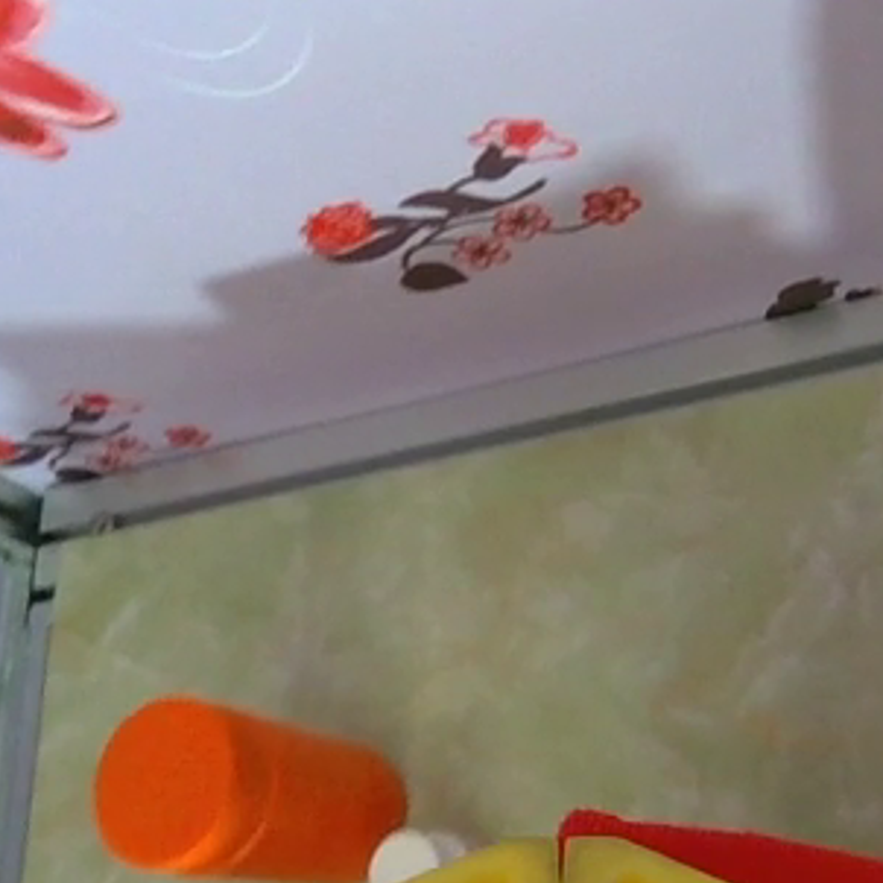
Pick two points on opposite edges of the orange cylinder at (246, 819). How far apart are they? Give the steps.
Physical size ≈ 4.8 cm
Edge pixels: (237, 877), (264, 716)
Size in the image = √((264 - 237)² + (877 - 716)²) = 163 px
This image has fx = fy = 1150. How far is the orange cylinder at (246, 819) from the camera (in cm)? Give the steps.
Distance = focal length × physical size / size in the image = 1150 × 4.8 / 163 = 33.9 cm
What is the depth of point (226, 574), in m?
0.49
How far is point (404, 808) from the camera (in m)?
0.42
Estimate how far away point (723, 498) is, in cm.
42.4
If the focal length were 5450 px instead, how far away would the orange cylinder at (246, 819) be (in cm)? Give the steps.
Distance = focal length × physical size / size in the image = 5450 × 4.8 / 163 = 160.5 cm
